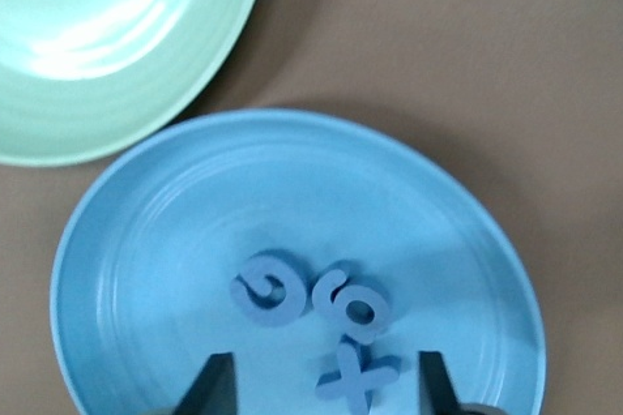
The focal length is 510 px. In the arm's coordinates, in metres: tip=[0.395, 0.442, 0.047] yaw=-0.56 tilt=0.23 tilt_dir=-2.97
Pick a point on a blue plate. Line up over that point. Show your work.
Blue plate: pixel (227, 187)
Where the gripper would land: (350, 306)
Error right in the image ~ -0.049 m
Error up in the image ~ 0.048 m
Image right, in the arm's axes = (cos(yaw), sin(yaw)) = (cos(-0.56), sin(-0.56)) = (0.847, -0.531)
Image up, in the arm's axes = (-sin(yaw), cos(yaw)) = (0.531, 0.847)
Move = error right * image right + error up * image up = -0.049 * (0.847, -0.531) + 0.048 * (0.531, 0.847) = (-0.016, 0.067) m
Goal = tip + move = (0.395, 0.442) + (-0.016, 0.067) = (0.379, 0.509) m
Distance to move = sqrt((-0.016)**2 + 0.067**2) = 0.069 m
Lined up before moving (within 0.02 m)? 0.069 >= 0.02, so no
